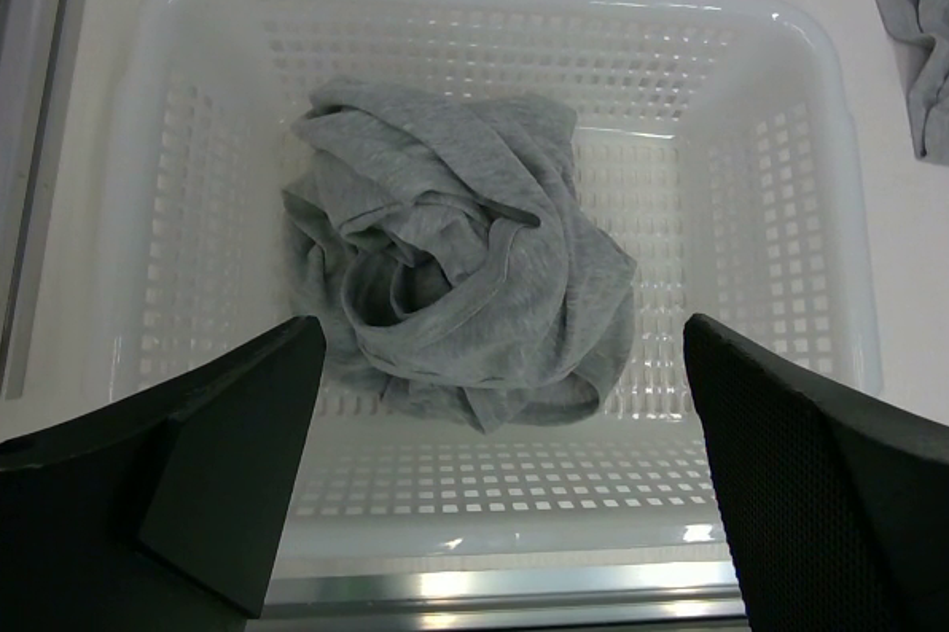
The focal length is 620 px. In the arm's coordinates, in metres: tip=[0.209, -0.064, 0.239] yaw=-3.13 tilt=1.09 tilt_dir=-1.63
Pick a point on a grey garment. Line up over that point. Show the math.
Grey garment: at (462, 285)
Where the gripper would land: (463, 355)
Offset right in the image ~ -0.001 m
Offset up in the image ~ 0.029 m
Image right, in the arm's axes = (cos(yaw), sin(yaw)) = (cos(-3.13), sin(-3.13)) = (-1.000, -0.012)
Image up, in the arm's axes = (-sin(yaw), cos(yaw)) = (0.012, -1.000)
Move = offset right * image right + offset up * image up = -0.001 * (-1.000, -0.012) + 0.029 * (0.012, -1.000) = (0.001, -0.029) m
Target = tip + move = (0.209, -0.064) + (0.001, -0.029) = (0.210, -0.093) m
Length of the move = sqrt(0.001**2 + (-0.029)**2) = 0.029 m
Already lined up (within 0.02 m)? 0.029 >= 0.02, so no
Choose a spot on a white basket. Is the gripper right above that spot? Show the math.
White basket: at (717, 150)
Where the gripper would land: (463, 355)
Offset right in the image ~ 0.162 m
Offset up in the image ~ 0.129 m
Image right, in the arm's axes = (cos(yaw), sin(yaw)) = (cos(-3.13), sin(-3.13)) = (-1.000, -0.012)
Image up, in the arm's axes = (-sin(yaw), cos(yaw)) = (0.012, -1.000)
Move = offset right * image right + offset up * image up = 0.162 * (-1.000, -0.012) + 0.129 * (0.012, -1.000) = (-0.160, -0.131) m
Target = tip + move = (0.209, -0.064) + (-0.160, -0.131) = (0.049, -0.195) m
Length of the move = sqrt((-0.160)**2 + (-0.131)**2) = 0.207 m
Lined up (within 0.02 m)? 0.207 >= 0.02, so no
